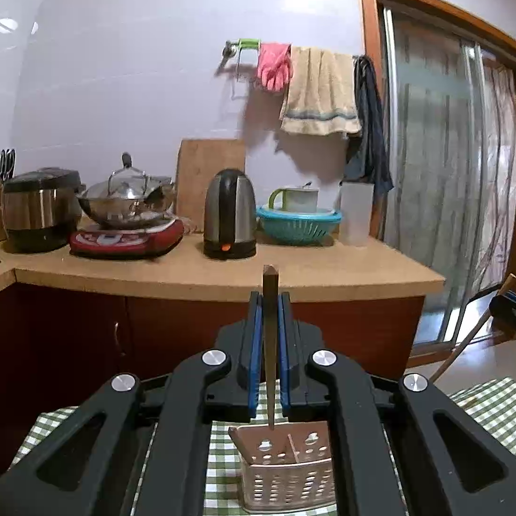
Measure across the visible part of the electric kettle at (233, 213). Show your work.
Actual size ≈ 13.7 cm
Endpoints: (204, 213), (255, 213)
Size in pixels = 255 − 204 = 51 px
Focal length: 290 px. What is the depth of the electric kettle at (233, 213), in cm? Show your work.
Distance = focal length × actual size ÷ size in pixels = 290 × 13.7 ÷ 51 = 77.9 cm
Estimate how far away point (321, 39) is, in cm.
104.3
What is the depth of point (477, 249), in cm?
141.8
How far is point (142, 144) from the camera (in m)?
1.057
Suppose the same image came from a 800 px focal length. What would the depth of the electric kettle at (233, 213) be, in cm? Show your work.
Distance = focal length × actual size ÷ size in pixels = 800 × 13.7 ÷ 51 = 214.9 cm
